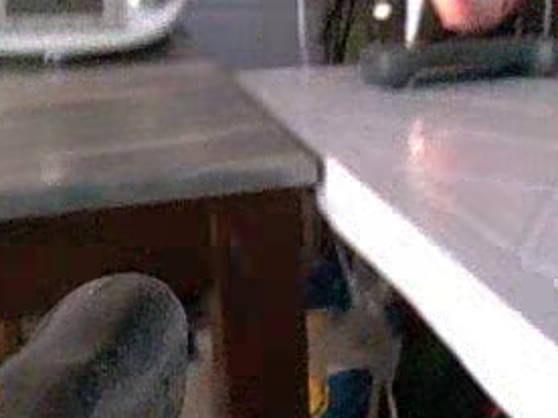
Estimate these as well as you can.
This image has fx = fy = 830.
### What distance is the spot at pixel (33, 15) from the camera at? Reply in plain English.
Depth: 827 mm.

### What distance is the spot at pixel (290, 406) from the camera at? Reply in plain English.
Depth: 604 mm.

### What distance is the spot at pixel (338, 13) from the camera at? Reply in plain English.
Depth: 1046 mm.

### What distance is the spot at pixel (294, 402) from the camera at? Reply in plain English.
Depth: 603 mm.

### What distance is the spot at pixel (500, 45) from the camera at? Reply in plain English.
Depth: 741 mm.

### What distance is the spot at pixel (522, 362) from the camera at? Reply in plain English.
Depth: 292 mm.

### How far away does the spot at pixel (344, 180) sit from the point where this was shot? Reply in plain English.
I'd estimate 494 mm.

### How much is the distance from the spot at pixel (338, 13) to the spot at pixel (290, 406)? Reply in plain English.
593 mm

